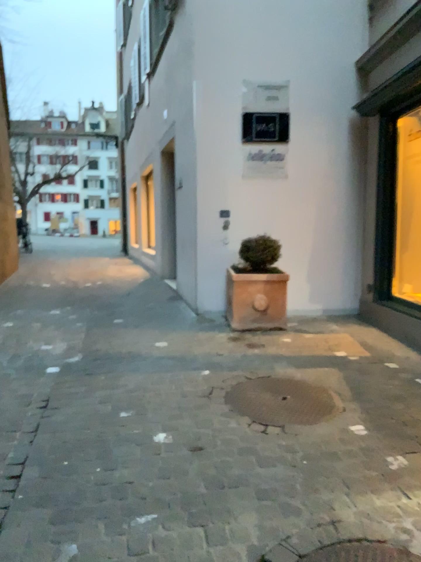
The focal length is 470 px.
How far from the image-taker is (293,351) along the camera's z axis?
386 cm

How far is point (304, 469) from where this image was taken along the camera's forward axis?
7.05 feet

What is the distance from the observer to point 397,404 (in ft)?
9.12

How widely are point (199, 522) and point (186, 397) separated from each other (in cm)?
118

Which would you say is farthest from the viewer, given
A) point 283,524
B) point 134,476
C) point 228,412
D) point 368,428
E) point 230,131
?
point 230,131

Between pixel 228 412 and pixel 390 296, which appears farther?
pixel 390 296

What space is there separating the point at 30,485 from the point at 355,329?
10.7 ft

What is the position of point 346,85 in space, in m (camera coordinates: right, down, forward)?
(1.45, -2.00, 4.95)

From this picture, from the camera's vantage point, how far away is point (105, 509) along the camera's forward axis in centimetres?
189

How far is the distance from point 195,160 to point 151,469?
3.50 metres

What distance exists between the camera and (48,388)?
3139 mm

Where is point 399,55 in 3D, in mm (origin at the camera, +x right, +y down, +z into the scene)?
(1630, -1890, 4016)

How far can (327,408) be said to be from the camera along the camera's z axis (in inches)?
110

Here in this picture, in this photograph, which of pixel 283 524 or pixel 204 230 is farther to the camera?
pixel 204 230

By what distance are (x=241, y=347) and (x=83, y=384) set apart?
4.58 ft

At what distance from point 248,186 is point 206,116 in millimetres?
864

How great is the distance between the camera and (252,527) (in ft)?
5.90

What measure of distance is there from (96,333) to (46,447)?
2064mm

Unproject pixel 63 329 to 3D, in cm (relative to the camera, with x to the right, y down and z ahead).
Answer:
(-142, 53, 454)

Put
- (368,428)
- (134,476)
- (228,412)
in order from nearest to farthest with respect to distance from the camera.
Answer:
(134,476), (368,428), (228,412)

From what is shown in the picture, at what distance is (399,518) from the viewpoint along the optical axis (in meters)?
1.82

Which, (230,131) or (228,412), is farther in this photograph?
(230,131)

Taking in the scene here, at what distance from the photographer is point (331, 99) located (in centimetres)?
493
